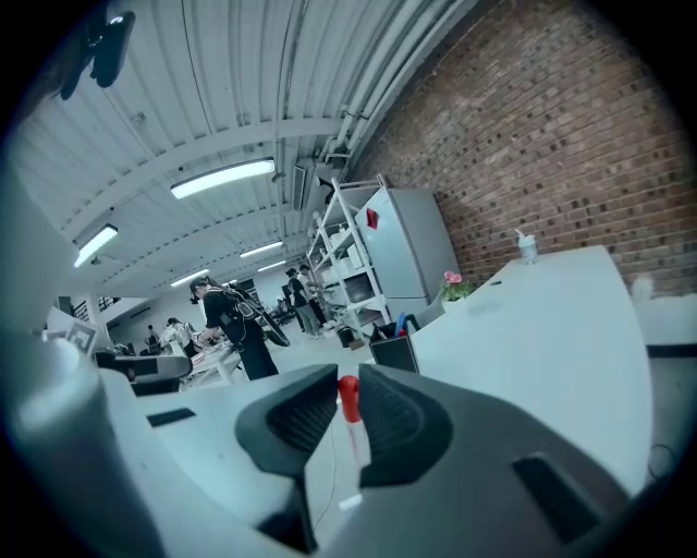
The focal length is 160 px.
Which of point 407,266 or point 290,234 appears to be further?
point 290,234

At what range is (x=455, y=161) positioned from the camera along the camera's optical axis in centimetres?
102.3

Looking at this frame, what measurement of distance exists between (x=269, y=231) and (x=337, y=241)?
283.3cm

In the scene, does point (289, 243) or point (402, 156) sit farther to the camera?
point (289, 243)

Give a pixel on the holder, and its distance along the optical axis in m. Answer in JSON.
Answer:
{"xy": [392, 352], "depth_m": 0.328}

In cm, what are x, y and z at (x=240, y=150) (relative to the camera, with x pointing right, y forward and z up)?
(-134.3, 148.9, 160.2)

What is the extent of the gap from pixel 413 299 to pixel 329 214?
149.6 cm

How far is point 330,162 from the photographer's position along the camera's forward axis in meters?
2.049

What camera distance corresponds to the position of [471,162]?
923 mm

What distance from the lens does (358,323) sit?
8.272 feet

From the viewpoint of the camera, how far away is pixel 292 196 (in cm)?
274.3

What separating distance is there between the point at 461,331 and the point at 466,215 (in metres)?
1.176

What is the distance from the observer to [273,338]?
1.469m

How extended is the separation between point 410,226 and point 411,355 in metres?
1.021

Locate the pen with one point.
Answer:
[351,410]

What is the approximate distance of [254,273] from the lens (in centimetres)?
427.8

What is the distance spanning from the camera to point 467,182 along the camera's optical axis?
3.345 feet

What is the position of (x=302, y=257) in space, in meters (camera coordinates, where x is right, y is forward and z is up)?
(-1.286, 4.377, 0.636)

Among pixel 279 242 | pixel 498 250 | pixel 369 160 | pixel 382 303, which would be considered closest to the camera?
pixel 498 250
